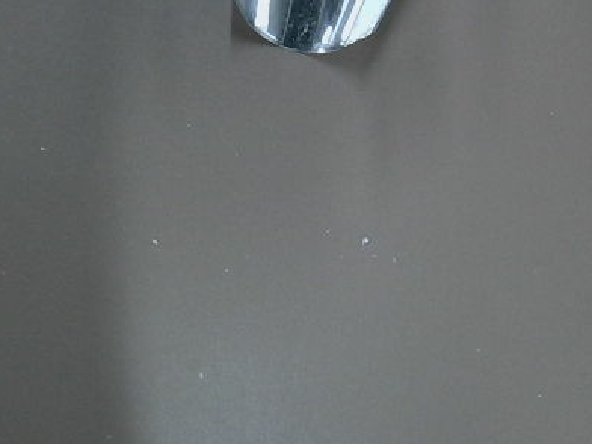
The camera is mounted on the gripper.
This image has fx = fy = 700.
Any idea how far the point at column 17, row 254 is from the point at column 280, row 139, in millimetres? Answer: 136 millimeters.
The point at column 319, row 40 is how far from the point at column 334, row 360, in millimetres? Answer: 155 millimeters.
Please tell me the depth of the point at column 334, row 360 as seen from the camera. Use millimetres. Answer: 347 millimeters.
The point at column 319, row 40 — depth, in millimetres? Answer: 326 millimeters.
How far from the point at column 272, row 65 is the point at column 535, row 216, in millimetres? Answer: 151 millimeters.
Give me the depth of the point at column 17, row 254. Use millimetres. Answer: 329 millimeters.
